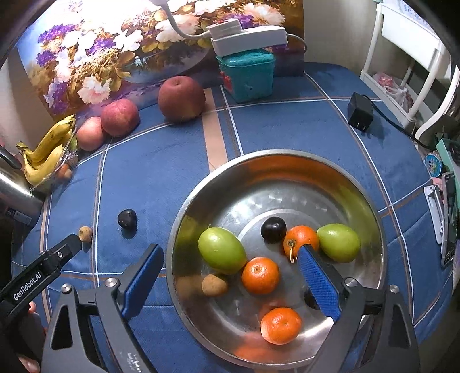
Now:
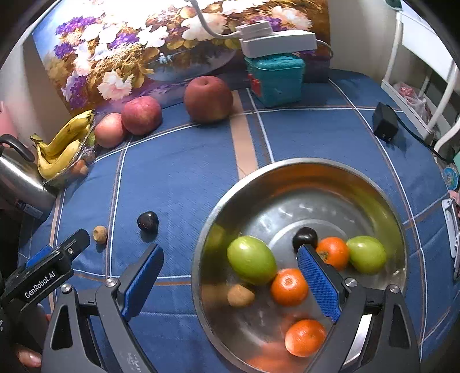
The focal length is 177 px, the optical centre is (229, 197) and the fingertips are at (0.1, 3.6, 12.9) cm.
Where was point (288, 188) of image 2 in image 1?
[257, 179]
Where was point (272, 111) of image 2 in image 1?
[243, 106]
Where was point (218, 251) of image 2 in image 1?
[191, 243]
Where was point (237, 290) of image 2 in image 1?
[210, 279]
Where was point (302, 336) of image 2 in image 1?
[276, 323]
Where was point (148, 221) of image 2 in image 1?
[127, 219]
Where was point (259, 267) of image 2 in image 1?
[227, 256]
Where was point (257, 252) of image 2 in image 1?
[225, 242]
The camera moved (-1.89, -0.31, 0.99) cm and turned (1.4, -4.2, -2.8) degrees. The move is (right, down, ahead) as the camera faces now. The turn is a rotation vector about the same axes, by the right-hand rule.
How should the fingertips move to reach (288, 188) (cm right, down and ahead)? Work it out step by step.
In image 1: (257, 179)
Lens distortion: too large to triangulate
Depth by eye: about 19.1 cm
Right of the camera: about 6.6 cm
Down from the camera: about -1.0 cm
Offset = (right, down, depth) - fingertips = (6.6, -1.0, 19.1) - (0.1, 3.6, 12.9) = (6.5, -4.6, 6.2) cm
Between the fingers? no
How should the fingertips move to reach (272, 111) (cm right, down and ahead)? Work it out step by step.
In image 1: (243, 106)
Lens distortion: too large to triangulate
Depth by eye: about 25.8 cm
Right of the camera: about 7.0 cm
Down from the camera: about -14.0 cm
Offset = (right, down, depth) - fingertips = (7.0, -14.0, 25.8) - (0.1, 3.6, 12.9) = (6.9, -17.6, 12.9) cm
Between the fingers? no
